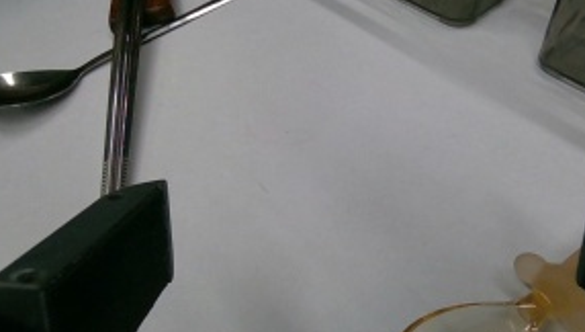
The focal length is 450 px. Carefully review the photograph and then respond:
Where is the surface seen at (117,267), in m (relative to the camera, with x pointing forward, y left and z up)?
(0.071, 0.027, -0.016)

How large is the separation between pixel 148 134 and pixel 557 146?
6.58 inches

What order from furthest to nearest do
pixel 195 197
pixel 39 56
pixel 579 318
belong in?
pixel 39 56
pixel 195 197
pixel 579 318

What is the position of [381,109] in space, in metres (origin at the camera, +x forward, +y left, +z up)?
(0.187, -0.038, 0.024)

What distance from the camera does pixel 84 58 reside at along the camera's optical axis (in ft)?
0.793

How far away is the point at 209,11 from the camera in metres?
0.255

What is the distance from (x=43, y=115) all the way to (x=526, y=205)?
0.211 m

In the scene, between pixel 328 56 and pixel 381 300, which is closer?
pixel 381 300

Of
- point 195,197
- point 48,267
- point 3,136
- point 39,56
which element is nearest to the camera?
point 48,267

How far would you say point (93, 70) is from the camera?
0.233 metres

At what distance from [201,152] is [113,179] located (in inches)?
1.38

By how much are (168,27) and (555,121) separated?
197 millimetres

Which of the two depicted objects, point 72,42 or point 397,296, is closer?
point 397,296

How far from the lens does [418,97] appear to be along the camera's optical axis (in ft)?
0.617

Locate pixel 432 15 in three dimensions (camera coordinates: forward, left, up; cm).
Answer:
(22.3, -7.2, 7.8)

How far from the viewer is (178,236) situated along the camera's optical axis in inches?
6.36

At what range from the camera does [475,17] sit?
0.212 metres

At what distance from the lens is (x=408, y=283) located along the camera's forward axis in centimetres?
13.7

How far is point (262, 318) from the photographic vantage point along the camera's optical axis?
0.138 meters

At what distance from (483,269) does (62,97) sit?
0.202 meters

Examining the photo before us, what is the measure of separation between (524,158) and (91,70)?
0.207m

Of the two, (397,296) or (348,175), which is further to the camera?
(348,175)

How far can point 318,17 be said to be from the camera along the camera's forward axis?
0.773ft
